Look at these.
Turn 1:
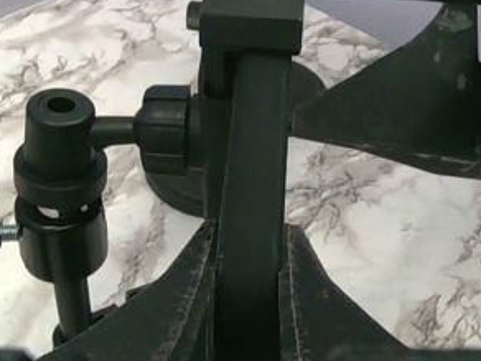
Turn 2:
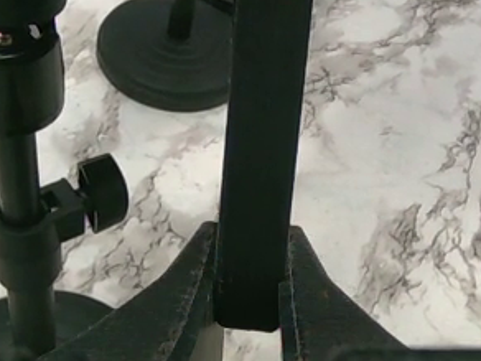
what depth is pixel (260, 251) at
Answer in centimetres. 11.9cm
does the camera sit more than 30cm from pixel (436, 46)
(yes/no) Yes
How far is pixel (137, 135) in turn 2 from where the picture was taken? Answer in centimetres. 43.1cm
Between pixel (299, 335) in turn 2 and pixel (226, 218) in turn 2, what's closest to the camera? Pixel (299, 335) in turn 2
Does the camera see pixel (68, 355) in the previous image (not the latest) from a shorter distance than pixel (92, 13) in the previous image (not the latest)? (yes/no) Yes
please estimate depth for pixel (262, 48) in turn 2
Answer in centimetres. 11.0cm
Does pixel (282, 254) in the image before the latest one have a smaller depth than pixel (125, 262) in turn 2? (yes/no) Yes
